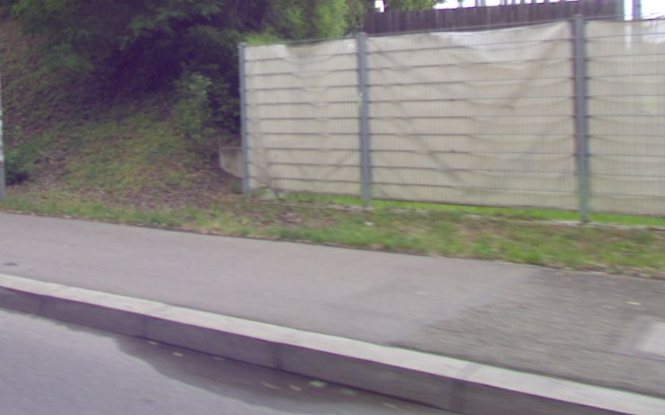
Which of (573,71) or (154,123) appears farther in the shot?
(154,123)

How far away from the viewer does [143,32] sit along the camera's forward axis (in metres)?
15.4

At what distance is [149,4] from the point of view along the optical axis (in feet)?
45.8

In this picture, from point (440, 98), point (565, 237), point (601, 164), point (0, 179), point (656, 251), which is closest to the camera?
point (656, 251)

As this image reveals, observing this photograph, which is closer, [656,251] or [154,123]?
[656,251]

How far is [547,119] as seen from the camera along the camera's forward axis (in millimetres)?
9266

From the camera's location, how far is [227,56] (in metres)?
15.0

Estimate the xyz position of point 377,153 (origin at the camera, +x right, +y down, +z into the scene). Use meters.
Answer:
(0.53, -0.67, 10.17)

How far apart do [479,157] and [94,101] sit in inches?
354

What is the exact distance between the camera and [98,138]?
14.0m

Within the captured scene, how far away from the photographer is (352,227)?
8744 millimetres

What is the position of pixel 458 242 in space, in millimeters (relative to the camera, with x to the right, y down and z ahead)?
(1107, 287, 7691)

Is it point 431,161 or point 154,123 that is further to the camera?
point 154,123

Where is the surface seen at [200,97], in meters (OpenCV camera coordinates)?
(-2.28, -1.86, 13.58)

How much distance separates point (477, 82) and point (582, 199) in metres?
1.64

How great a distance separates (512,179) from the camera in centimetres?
951

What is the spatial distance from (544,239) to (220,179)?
584 cm

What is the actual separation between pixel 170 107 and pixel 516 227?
7.98 metres

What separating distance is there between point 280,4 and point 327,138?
6.37m

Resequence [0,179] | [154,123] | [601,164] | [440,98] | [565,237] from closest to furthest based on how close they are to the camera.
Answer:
[565,237] → [601,164] → [440,98] → [0,179] → [154,123]

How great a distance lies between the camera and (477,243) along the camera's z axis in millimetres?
7713

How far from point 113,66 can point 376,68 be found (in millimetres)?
8905

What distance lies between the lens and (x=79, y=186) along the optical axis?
1224 centimetres
